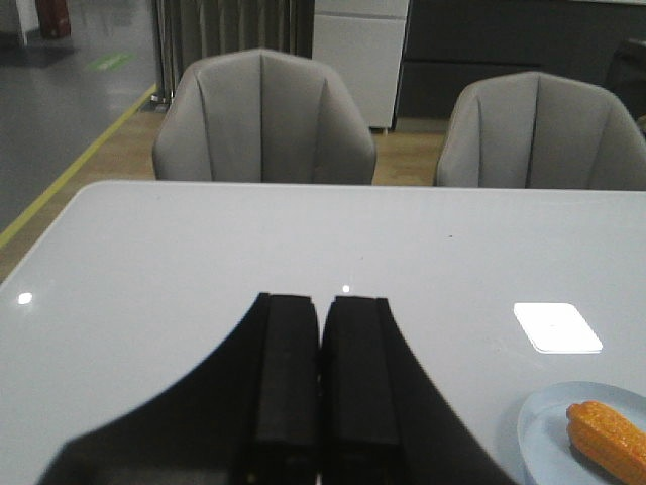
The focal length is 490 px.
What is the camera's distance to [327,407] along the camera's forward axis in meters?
0.080

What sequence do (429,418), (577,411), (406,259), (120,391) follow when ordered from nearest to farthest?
1. (429,418)
2. (577,411)
3. (120,391)
4. (406,259)

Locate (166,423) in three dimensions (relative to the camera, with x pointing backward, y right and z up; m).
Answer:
(-0.069, -0.022, -0.028)

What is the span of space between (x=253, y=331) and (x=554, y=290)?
0.664 metres

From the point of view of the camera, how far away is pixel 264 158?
3.881ft

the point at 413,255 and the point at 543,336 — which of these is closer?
the point at 543,336

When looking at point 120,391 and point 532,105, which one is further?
point 532,105

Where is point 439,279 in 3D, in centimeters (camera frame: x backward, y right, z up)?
(-68.3, 16.0, -8.2)

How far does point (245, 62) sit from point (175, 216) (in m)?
0.491

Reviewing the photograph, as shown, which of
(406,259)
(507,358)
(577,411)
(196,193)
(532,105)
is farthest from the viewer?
(532,105)

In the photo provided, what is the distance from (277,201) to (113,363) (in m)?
0.406

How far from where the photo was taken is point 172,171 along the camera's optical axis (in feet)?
3.393

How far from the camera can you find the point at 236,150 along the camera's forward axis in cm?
114.6

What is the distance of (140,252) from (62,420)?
0.284 metres

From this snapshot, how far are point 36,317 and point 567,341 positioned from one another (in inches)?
24.46

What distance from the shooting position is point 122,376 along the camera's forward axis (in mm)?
509

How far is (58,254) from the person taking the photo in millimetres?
693

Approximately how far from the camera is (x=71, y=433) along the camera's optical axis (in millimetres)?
448

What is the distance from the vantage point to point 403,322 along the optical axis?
60.0 cm

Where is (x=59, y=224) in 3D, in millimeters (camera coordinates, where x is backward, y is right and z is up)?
(-757, -402, -7)

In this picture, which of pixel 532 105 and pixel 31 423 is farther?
pixel 532 105

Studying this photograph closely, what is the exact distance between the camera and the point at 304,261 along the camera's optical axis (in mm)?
704

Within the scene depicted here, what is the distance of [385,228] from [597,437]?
427mm
